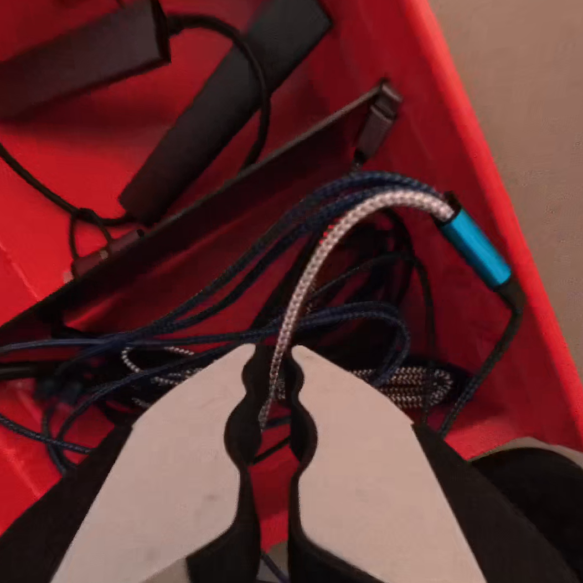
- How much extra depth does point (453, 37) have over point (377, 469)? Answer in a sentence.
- The front-to-back separation from point (377, 469) back to point (453, 37) is 154 mm.
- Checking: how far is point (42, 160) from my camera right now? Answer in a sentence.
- The camera depth at point (42, 160) is 243 mm.
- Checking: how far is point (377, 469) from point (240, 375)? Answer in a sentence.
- A straight line from point (377, 469) to point (240, 375) would be 43 mm long.
